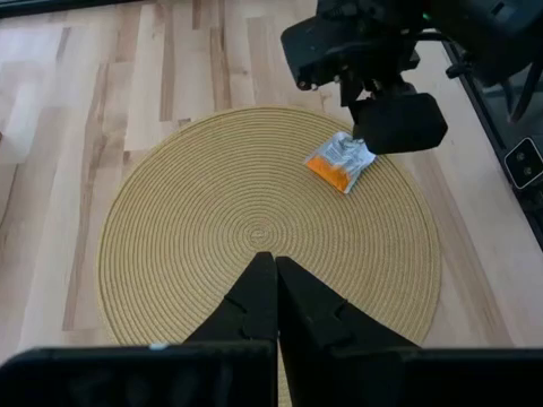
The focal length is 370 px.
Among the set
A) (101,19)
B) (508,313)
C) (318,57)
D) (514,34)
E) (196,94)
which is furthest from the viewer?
(101,19)

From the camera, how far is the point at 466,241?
391 mm

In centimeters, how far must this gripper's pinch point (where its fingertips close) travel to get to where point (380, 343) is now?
5.2

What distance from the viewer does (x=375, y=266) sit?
0.377 metres

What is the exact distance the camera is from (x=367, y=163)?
433 mm

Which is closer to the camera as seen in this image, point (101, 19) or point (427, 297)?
point (427, 297)

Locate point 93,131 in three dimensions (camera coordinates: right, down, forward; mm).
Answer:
(-240, -97, 476)

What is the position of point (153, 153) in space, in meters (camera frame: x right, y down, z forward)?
(-0.149, -0.063, 0.452)

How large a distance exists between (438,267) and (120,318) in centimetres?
32.2

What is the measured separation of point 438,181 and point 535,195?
0.091 m

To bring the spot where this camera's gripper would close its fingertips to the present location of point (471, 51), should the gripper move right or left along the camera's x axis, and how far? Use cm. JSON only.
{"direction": "right", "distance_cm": 12.6}

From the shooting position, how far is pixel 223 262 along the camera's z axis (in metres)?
0.382

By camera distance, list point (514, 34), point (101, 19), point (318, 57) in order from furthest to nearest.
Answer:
point (101, 19) > point (318, 57) > point (514, 34)

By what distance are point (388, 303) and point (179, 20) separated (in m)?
0.520

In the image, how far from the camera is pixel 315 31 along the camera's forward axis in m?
0.304

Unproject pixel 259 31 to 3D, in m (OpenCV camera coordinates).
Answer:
(-0.019, -0.265, 0.564)

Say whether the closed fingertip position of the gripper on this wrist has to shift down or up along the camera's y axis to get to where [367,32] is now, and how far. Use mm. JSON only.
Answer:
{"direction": "up", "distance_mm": 152}

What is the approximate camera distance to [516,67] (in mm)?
241

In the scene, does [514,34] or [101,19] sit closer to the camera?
[514,34]

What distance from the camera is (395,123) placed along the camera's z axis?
0.955 ft

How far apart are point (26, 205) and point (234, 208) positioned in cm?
25.7

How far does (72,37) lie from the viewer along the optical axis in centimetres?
57.0

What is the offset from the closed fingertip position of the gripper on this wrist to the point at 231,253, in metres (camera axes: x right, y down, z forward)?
(-0.045, 0.033, 0.277)

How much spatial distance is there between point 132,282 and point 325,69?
277 millimetres

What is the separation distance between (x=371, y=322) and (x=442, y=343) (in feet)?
1.067

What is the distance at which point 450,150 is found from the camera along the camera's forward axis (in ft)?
1.466
